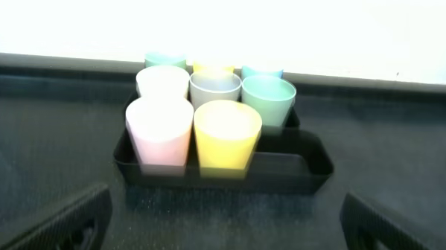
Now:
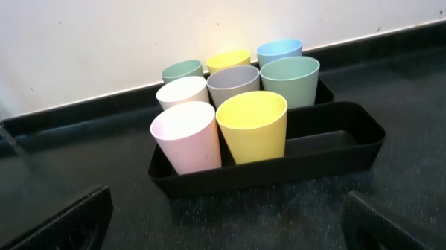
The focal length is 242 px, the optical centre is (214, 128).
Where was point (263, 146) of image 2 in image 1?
[231, 155]
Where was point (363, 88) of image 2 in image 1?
[324, 121]
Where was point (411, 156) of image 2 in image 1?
[347, 191]
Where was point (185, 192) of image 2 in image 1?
[145, 181]
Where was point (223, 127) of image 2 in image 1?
[197, 129]
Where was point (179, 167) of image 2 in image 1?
[146, 155]
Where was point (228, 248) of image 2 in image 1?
[178, 242]
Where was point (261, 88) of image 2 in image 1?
[239, 99]
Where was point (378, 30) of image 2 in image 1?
[348, 73]
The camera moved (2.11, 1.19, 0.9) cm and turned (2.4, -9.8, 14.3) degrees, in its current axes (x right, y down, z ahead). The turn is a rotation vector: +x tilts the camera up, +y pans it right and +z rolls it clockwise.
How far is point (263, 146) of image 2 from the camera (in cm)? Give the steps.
Match in image 1: (231, 155)
Lens distortion: small
Without the rotation = (231, 155) rotated by (-2.4, 9.8, -14.3) degrees = (281, 156)
Parallax in x = 281 - 263 = 18 px
Pixels from centre = 281 - 214 = 67 px
Depth = (focal length * move right - pixels from centre * move ahead) / parallax = (242 * 2.11 - 67 * 0.9) / 18 = (510.62 - 60.3) / 18 = 450.32 / 18 = 25.0 cm
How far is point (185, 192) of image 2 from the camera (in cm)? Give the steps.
Match in image 1: (145, 181)
Lens distortion: small
Without the rotation = (145, 181) rotated by (-2.4, 9.8, -14.3) degrees = (203, 200)
Parallax in x = 203 - 185 = 18 px
Pixels from centre = 203 - 214 = -11 px
Depth = (focal length * move right - pixels from centre * move ahead) / parallax = (242 * 2.11 - (-11) * 0.9) / 18 = (510.62 - (-9.9)) / 18 = 520.52 / 18 = 28.9 cm
